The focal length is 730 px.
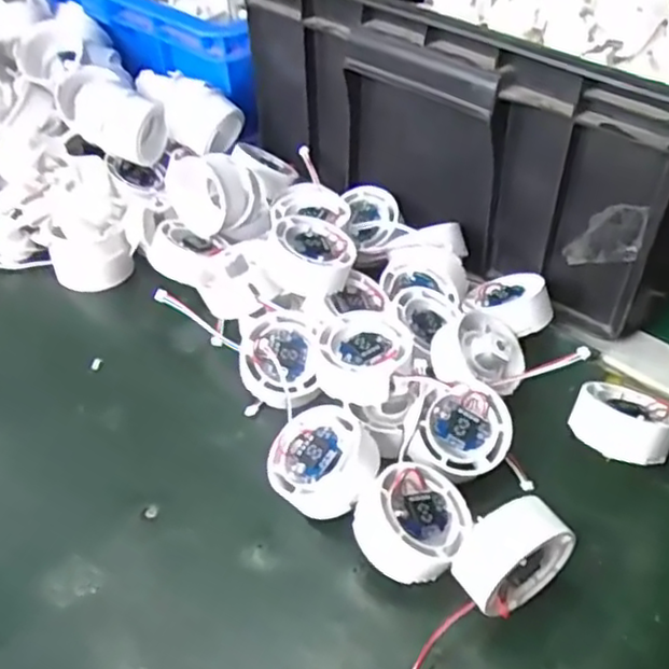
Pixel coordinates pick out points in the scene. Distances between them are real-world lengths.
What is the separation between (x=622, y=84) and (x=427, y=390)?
0.191 m

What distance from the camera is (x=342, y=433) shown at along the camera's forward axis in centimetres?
37.7

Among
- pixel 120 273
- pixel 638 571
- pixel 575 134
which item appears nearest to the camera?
pixel 638 571

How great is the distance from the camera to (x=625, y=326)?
0.464 metres

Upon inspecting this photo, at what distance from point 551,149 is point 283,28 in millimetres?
222

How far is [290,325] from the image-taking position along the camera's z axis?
44.6 centimetres

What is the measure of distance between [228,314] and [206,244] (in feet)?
0.232

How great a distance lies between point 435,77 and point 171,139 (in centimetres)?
24.1

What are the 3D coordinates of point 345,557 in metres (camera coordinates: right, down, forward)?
(0.006, 0.114, 0.368)

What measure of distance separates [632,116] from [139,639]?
35.8 centimetres

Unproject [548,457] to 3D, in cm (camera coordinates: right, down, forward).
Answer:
(12.2, 7.0, 40.7)

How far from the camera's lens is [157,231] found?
1.691 ft

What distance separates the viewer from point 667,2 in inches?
20.22

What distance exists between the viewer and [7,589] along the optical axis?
35.6 centimetres

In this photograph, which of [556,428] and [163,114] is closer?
[556,428]

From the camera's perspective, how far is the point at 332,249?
0.462m

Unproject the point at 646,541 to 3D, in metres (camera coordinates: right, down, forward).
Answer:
(0.163, 0.108, 0.370)

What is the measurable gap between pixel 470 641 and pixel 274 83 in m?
0.425

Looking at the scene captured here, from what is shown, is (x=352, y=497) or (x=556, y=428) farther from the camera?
(x=556, y=428)

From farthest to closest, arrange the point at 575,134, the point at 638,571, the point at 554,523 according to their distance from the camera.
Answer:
the point at 575,134, the point at 638,571, the point at 554,523

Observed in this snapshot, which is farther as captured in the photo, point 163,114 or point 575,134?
point 163,114

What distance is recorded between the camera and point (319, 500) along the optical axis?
364 millimetres

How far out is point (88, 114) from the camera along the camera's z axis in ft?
1.885
